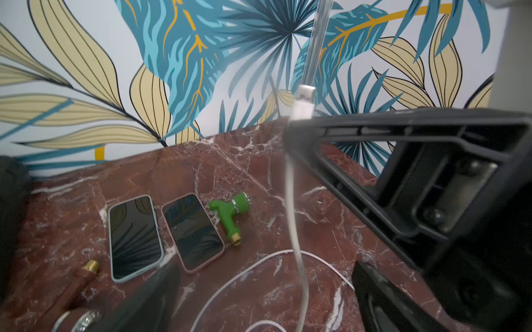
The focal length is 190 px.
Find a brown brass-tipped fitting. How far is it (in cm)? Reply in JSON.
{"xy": [83, 275], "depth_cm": 27.2}
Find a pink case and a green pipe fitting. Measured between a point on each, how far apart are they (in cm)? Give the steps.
Pink case: pixel (192, 231), depth: about 35.4 cm
Green pipe fitting: pixel (230, 214), depth: about 37.9 cm
Difference across the image: about 7.2 cm
Depth difference = 37.9 - 35.4 = 2.5 cm
Distance = sqrt(difference across the image^2 + depth difference^2) = sqrt(7.2^2 + 2.5^2) = 7.6 cm
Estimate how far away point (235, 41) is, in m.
0.513
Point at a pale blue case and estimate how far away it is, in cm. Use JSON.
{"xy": [135, 237], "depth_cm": 33.2}
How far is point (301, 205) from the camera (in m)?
0.445
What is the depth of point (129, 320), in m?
0.061
